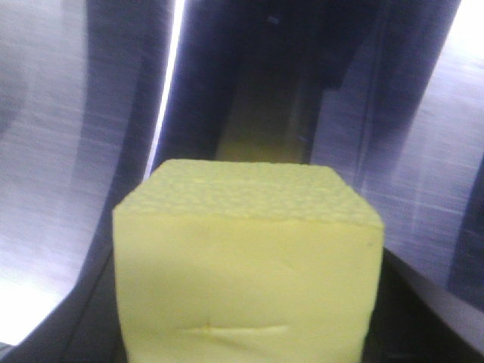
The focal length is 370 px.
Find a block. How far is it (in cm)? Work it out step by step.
Position in the image: (247, 261)
Edge pixels: (115, 261), (380, 261)
Span in the image = 380 - 115 = 265 px
Real span ≈ 5.1 cm
Distance = focal length * real span / span in the image = 370 * 5.1 / 265 = 7.1 cm
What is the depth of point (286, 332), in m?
0.07
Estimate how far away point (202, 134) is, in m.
0.20
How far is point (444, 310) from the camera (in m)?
0.07
